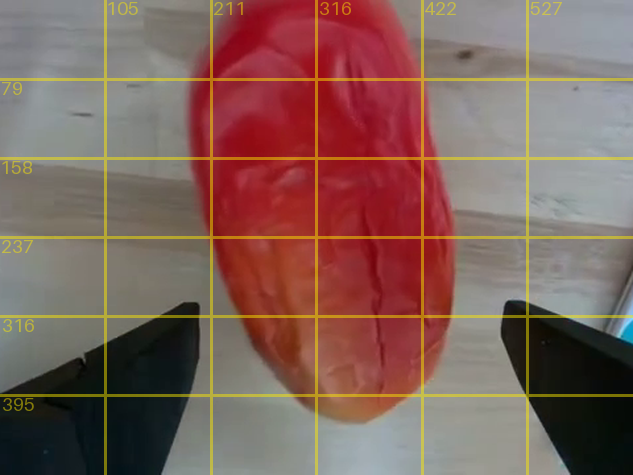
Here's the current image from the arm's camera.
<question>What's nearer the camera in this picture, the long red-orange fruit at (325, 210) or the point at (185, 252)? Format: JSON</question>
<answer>{"value": "long red-orange fruit at (325, 210)"}</answer>
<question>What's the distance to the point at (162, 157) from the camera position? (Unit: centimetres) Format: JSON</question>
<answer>{"value_cm": 13.4}</answer>
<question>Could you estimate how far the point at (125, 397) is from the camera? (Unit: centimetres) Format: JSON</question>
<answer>{"value_cm": 7.1}</answer>
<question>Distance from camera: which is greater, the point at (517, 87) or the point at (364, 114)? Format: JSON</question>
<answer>{"value": "point at (517, 87)"}</answer>
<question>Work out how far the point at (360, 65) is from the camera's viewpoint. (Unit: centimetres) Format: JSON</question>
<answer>{"value_cm": 7.6}</answer>
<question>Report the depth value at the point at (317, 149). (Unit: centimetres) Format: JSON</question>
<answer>{"value_cm": 8.0}</answer>
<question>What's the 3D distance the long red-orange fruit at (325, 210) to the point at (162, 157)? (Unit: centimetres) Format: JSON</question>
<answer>{"value_cm": 7.4}</answer>
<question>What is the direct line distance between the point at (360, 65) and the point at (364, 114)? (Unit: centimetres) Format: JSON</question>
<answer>{"value_cm": 0.8}</answer>
